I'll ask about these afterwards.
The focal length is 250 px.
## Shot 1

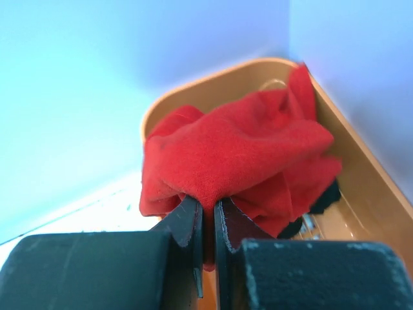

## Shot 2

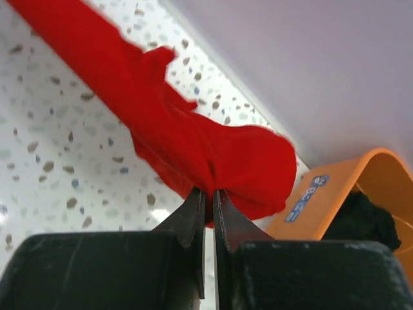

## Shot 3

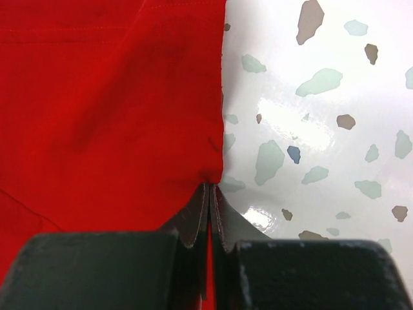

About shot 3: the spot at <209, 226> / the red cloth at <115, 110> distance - 3.4 inches.
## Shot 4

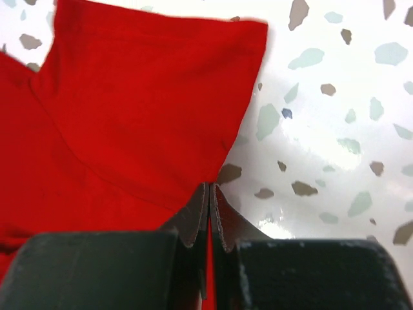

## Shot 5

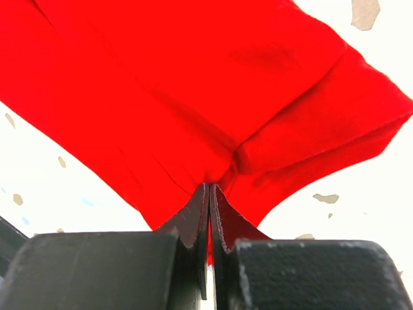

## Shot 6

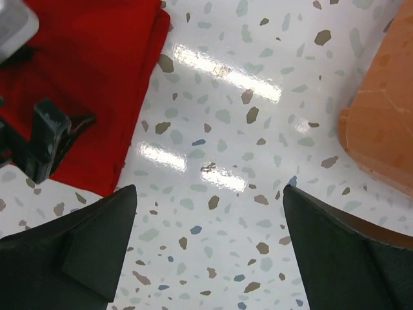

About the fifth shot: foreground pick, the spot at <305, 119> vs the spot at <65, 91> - The spot at <305, 119>.
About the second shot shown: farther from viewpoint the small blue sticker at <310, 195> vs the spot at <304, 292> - The small blue sticker at <310, 195>.
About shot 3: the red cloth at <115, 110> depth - 5.5 inches.
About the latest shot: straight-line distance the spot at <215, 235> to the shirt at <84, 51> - 10.5 inches.
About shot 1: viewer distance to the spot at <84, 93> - 14.7 inches.
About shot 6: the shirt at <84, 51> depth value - 10.3 inches.
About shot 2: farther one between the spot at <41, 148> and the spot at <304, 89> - The spot at <304, 89>.
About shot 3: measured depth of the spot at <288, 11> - 4.9 inches.
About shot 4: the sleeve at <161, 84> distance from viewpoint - 7.6 inches.
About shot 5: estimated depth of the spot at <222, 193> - 5.1 inches.
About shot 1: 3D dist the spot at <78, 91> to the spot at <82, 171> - 8.3 inches.
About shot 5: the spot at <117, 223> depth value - 10.6 inches.
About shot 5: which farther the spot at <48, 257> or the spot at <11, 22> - The spot at <11, 22>.
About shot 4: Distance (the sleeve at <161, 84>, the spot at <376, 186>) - 6.9 inches.
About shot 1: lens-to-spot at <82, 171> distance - 20.5 inches.
